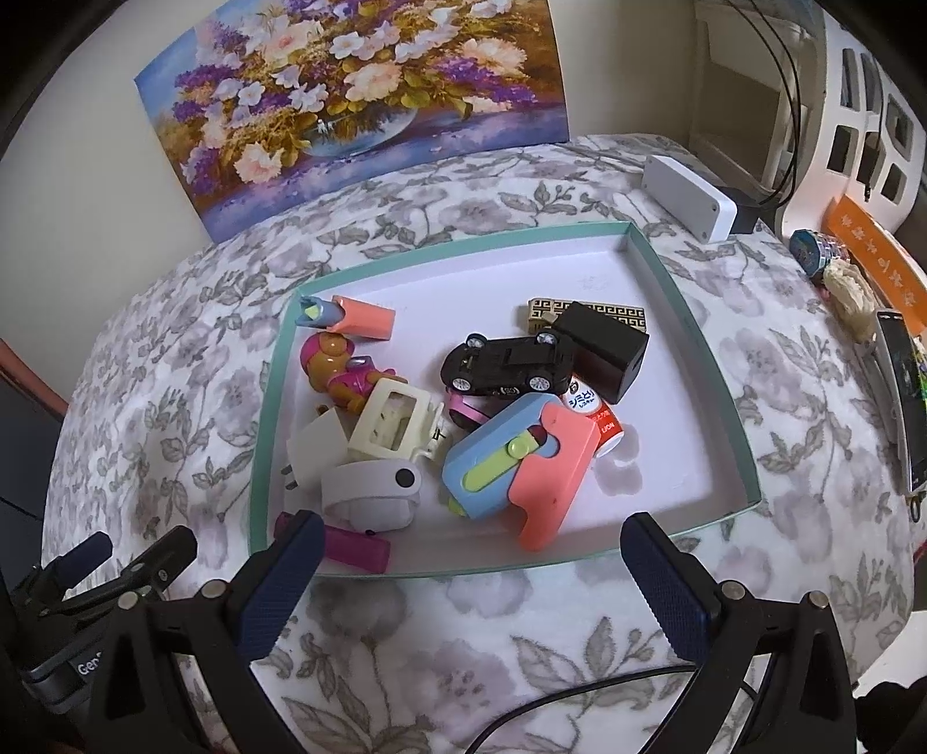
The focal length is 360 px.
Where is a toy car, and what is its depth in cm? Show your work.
Pixel: (510, 368)
Endpoints: (441, 369), (573, 360)
Apparent size = √((573 − 441)² + (369 − 360)²) = 132 px
Physical size ≈ 7.2 cm
Depth = focal length × physical size / apparent size = 360 × 7.2 / 132 = 19.6 cm
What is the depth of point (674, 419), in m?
0.191
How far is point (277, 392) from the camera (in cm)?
23.1
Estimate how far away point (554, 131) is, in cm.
36.2
